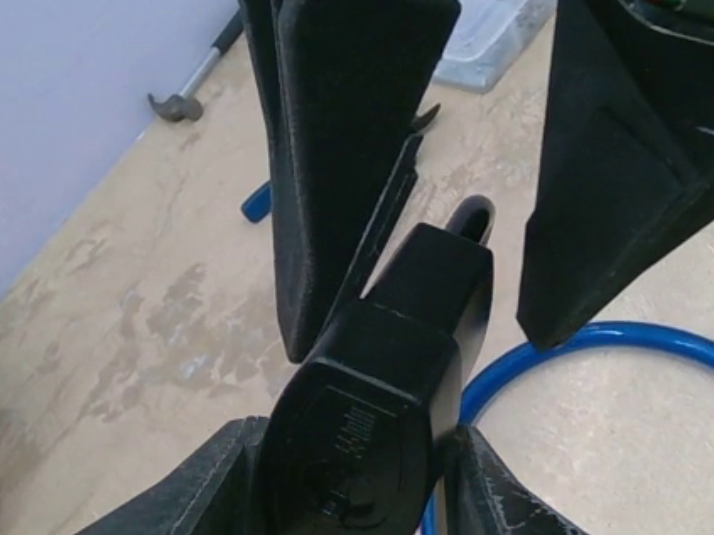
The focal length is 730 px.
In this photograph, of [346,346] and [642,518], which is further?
[642,518]

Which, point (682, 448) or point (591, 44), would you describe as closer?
point (591, 44)

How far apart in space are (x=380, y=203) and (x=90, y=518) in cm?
38.3

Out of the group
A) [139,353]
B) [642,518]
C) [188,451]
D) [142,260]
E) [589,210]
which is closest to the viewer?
[589,210]

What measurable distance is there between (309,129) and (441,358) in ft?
0.135

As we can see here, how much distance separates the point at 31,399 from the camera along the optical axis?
516 mm

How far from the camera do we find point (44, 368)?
1.737 feet

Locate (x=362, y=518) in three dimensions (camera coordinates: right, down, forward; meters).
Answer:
(0.001, 0.043, 0.121)

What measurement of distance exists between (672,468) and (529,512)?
249 mm

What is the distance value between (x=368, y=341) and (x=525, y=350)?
0.261 metres

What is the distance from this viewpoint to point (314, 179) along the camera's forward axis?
11.4 cm

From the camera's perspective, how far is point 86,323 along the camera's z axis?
1.773 feet

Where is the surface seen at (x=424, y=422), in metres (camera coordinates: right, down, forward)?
(0.010, 0.024, 0.110)

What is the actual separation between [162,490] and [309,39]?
65 millimetres

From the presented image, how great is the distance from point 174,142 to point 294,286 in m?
0.541

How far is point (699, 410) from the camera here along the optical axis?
1.035 feet

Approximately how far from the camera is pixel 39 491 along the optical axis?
17.99 inches

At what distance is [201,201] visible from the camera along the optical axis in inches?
22.55

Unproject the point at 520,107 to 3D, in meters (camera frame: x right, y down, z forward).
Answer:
(0.109, -0.106, 0.485)

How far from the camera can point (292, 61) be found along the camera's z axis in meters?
0.101

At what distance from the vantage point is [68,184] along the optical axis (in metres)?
0.643

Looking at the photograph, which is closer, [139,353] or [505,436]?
[505,436]

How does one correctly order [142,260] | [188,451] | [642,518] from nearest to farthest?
[642,518] → [188,451] → [142,260]
